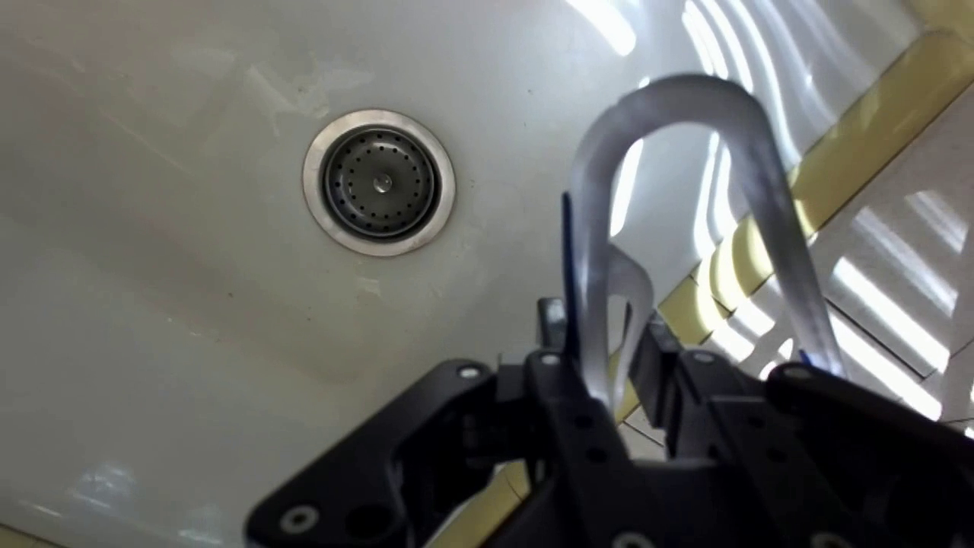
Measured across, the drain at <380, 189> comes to 10.9 cm.
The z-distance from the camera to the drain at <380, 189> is 41.9 cm.
